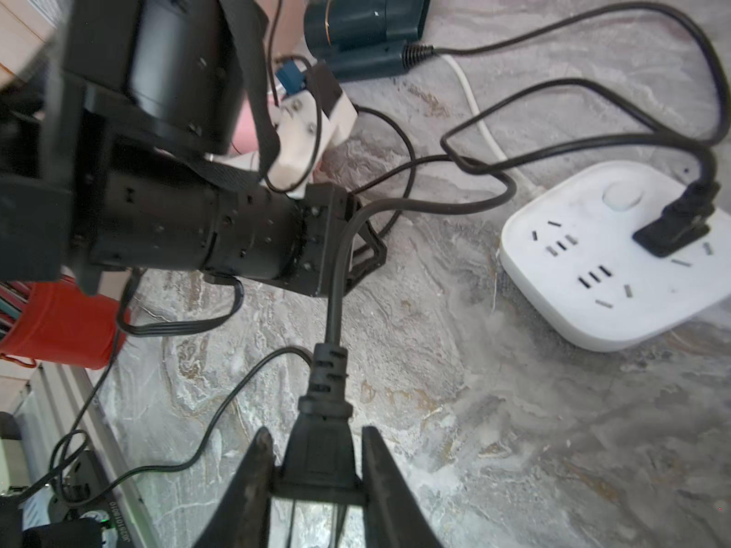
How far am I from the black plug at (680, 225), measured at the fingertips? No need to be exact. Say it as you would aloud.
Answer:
twenty-one centimetres
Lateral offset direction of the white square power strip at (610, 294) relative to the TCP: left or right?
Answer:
right
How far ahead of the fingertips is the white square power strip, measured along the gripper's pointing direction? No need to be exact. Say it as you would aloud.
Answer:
nine centimetres
